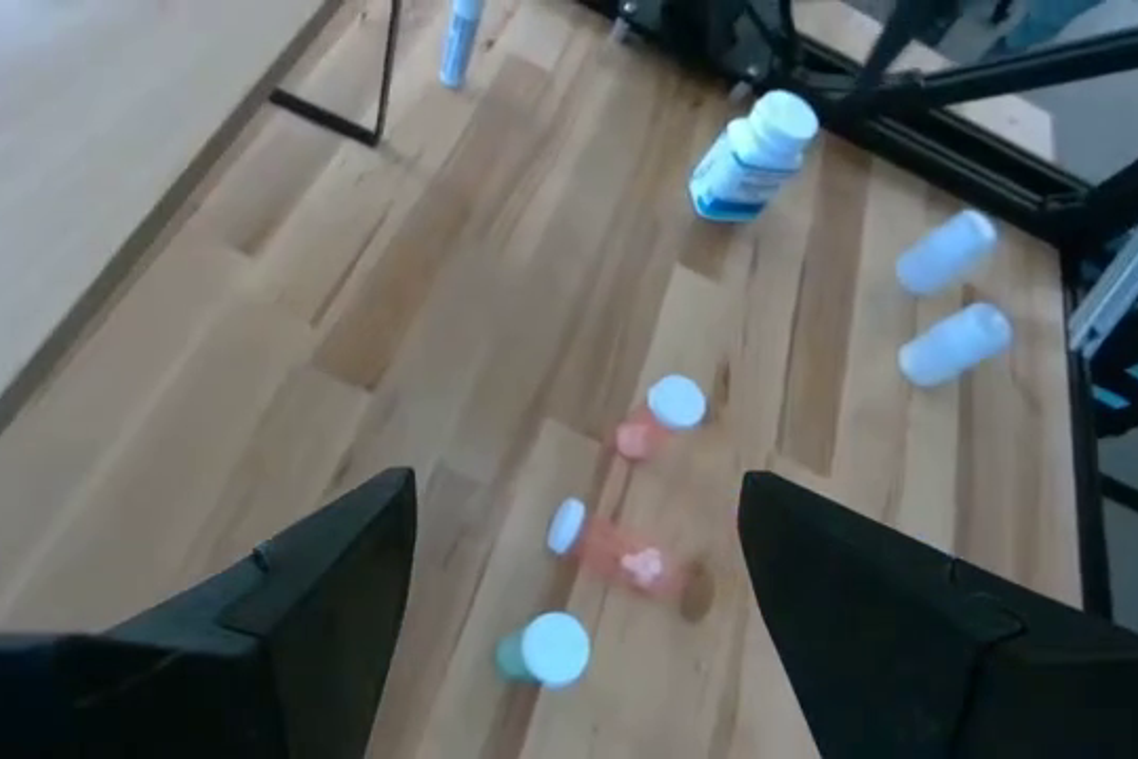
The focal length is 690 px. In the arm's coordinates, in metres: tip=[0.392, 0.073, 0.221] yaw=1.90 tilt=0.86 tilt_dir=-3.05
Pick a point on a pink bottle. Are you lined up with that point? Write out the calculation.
Pink bottle: pixel (673, 412)
Where the gripper would land, going straight down: (420, 655)
Error right in the image ≈ 0.106 m
Error up in the image ≈ 0.105 m
Image right, in the arm's axes = (cos(yaw), sin(yaw)) = (cos(1.90), sin(1.90)) = (-0.323, 0.946)
Image up, in the arm's axes = (-sin(yaw), cos(yaw)) = (-0.946, -0.323)
Move = error right × image right + error up × image up = 0.106 × (-0.323, 0.946) + 0.105 × (-0.946, -0.323) = (-0.134, 0.066) m
New position = tip + move = (0.392, 0.073) + (-0.134, 0.066) = (0.258, 0.139) m
Length of the move = √((-0.134)² + 0.066²) = 0.149 m
Lined up (within 0.02 m)? 0.149 ≥ 0.02, so no
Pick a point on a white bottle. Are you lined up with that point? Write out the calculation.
White bottle: pixel (751, 161)
Where the gripper would land, going straight down: (420, 655)
Error right in the image ≈ 0.177 m
Error up in the image ≈ 0.285 m
Image right, in the arm's axes = (cos(yaw), sin(yaw)) = (cos(1.90), sin(1.90)) = (-0.323, 0.946)
Image up, in the arm's axes = (-sin(yaw), cos(yaw)) = (-0.946, -0.323)
Move = error right × image right + error up × image up = 0.177 × (-0.323, 0.946) + 0.285 × (-0.946, -0.323) = (-0.327, 0.075) m
New position = tip + move = (0.392, 0.073) + (-0.327, 0.075) = (0.065, 0.148) m
Length of the move = √((-0.327)² + 0.075²) = 0.335 m
Lined up (within 0.02 m)? 0.335 ≥ 0.02, so no
